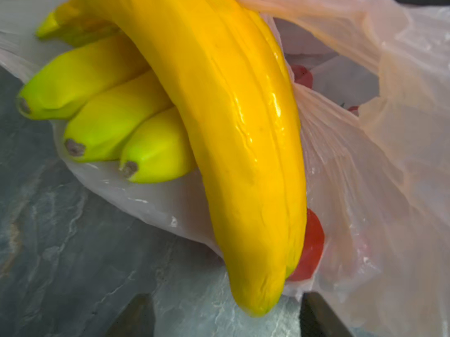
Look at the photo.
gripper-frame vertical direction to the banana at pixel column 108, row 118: up
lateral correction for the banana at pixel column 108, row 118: 48 mm left
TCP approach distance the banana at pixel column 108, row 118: 49 mm
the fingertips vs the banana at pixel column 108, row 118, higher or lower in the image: lower
